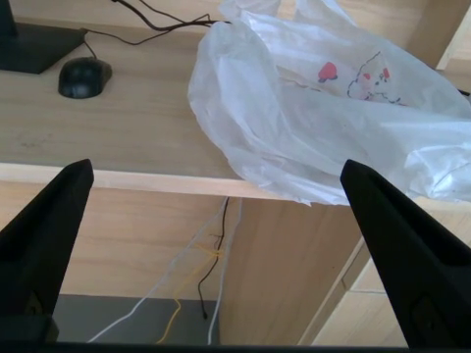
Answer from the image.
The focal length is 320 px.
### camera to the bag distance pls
20.6 centimetres

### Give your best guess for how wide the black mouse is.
5.9 centimetres

